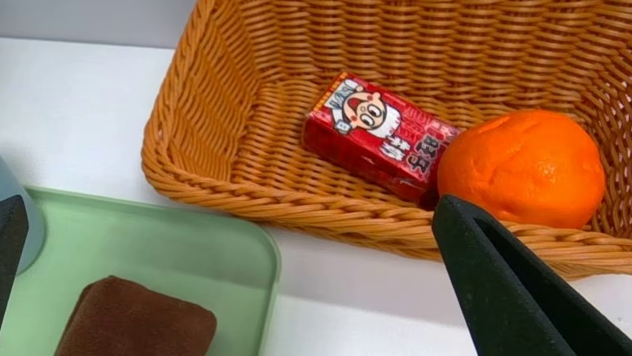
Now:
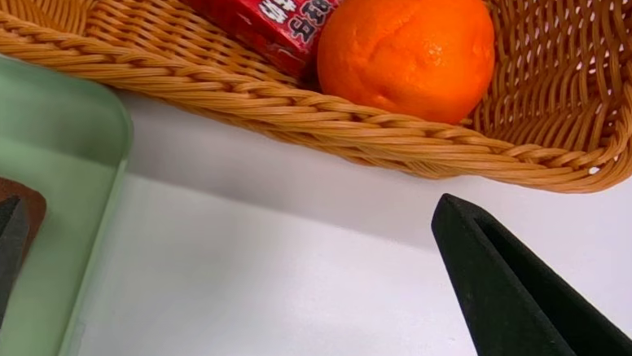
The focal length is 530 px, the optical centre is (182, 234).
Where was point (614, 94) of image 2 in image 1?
out of view
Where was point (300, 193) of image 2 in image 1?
[436, 302]
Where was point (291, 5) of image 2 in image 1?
[406, 145]
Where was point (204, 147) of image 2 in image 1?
[341, 267]
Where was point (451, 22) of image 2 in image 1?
[558, 147]
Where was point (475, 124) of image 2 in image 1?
[595, 229]
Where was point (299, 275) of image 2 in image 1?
out of view
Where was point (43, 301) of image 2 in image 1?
out of view
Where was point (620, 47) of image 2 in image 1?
out of view
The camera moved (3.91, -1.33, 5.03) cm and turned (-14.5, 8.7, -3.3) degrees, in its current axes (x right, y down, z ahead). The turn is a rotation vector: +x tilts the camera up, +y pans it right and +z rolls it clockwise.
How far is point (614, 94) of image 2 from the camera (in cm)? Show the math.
Same point in image 1: out of view, so can't triangulate
Depth ≈ 21.5 cm
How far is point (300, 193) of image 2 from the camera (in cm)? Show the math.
Same point in image 1: (436, 302)
Lens distortion: small
Corrected for the turn = (436, 302) rotated by (14.5, -8.7, 3.3) degrees = (342, 178)
Shift in x = 342 - 300 = 42 px
Pixels from centre = 342 - 182 = 160 px
Depth = (focal length * move right - pixels from centre * move ahead) / shift = (530 * 3.91 - 160 * 5.03) / 42 = (2072.3 - 804.8) / 42 = 1267.5 / 42 = 30.2 cm
